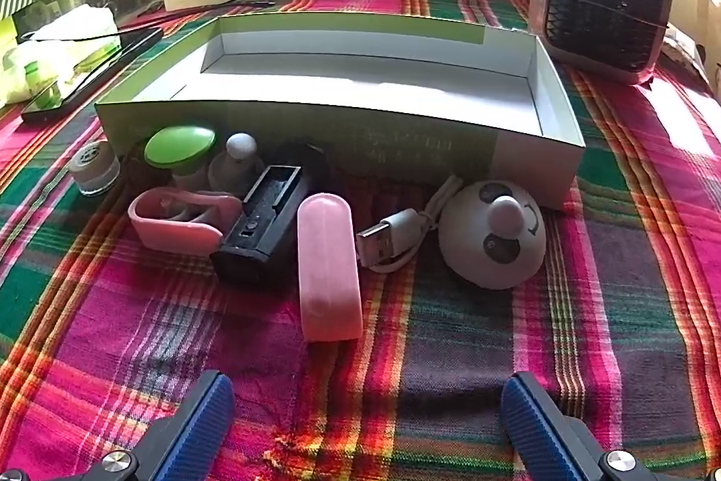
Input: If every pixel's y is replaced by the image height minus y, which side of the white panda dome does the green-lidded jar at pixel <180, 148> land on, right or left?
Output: Left
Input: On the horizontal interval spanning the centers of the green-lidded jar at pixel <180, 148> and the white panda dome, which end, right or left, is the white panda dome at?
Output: Right
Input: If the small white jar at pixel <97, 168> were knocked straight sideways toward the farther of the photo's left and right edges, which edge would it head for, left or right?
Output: Right
